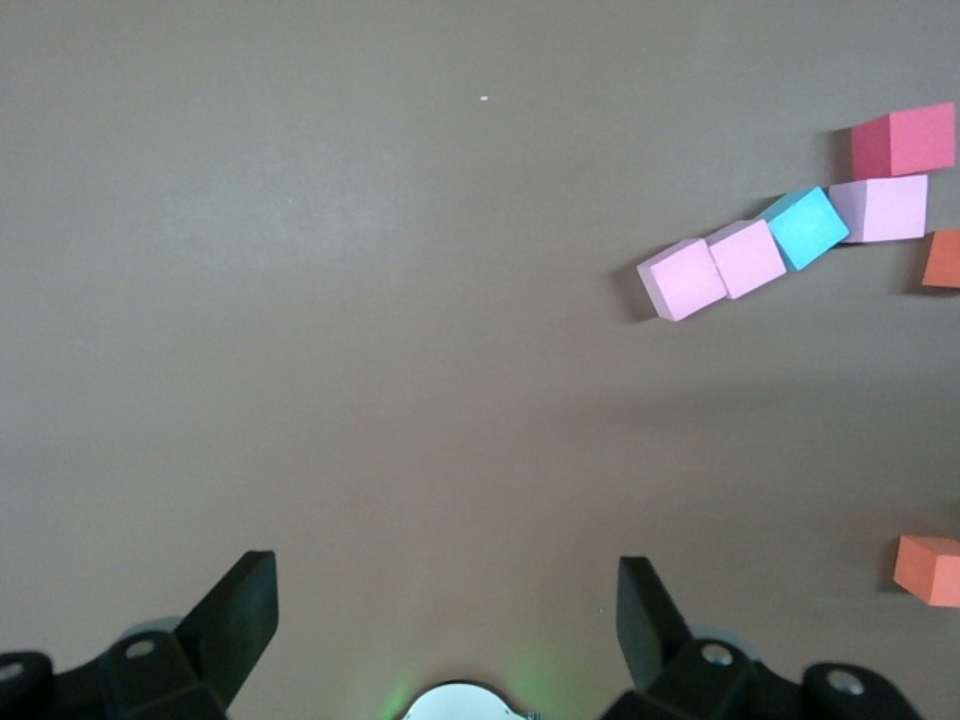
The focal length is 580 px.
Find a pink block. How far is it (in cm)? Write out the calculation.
Pixel: (744, 251)
Opposite edges: (717, 267), (774, 243)
Size in pixels = sqrt((774 - 717)**2 + (267 - 243)**2) = 62 px
True size ~ 6.0 cm
Depth = focal length * true size / size in pixels = 580 * 6.0 / 62 = 56.1 cm
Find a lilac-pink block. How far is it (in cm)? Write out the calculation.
Pixel: (681, 276)
Opposite edges: (668, 250), (698, 310)
Size in pixels = sqrt((698 - 668)**2 + (310 - 250)**2) = 67 px
True size ~ 6.9 cm
Depth = focal length * true size / size in pixels = 580 * 6.9 / 67 = 59.7 cm
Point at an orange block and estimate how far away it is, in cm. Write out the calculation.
Pixel: (927, 561)
Opposite edges: (926, 602), (930, 537)
Size in pixels = sqrt((930 - 926)**2 + (602 - 537)**2) = 65 px
True size ~ 7.4 cm
Depth = focal length * true size / size in pixels = 580 * 7.4 / 65 = 66.0 cm
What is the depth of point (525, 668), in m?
0.736
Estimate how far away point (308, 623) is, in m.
0.726
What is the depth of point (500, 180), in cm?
62.5
